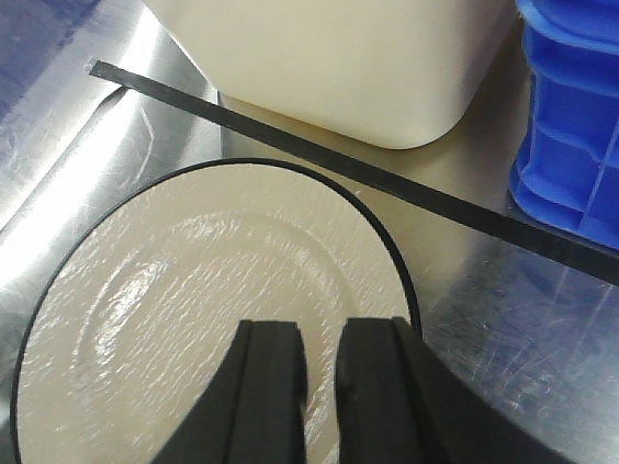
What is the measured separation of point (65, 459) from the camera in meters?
0.287

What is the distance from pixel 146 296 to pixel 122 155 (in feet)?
0.588

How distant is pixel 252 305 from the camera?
320 mm

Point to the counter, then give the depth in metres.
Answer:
(536,330), 0.311 metres

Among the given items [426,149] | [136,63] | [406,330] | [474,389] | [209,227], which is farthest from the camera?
[136,63]

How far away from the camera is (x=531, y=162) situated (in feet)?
0.995

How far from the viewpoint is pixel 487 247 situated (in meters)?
0.338

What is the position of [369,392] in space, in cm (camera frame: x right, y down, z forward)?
(1.1, 2.9, 9.7)

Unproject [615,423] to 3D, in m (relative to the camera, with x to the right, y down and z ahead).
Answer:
(0.157, 0.099, 0.281)

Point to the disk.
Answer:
(212,308)

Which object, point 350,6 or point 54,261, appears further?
point 54,261

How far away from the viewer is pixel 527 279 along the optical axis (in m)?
0.325

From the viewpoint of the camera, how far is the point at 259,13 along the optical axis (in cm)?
29.5

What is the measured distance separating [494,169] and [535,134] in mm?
80

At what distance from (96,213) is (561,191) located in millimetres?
347

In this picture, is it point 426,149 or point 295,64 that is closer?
point 295,64

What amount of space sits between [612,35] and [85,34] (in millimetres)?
512

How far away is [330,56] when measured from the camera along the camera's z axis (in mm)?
297

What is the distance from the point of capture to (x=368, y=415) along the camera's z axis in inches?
3.63
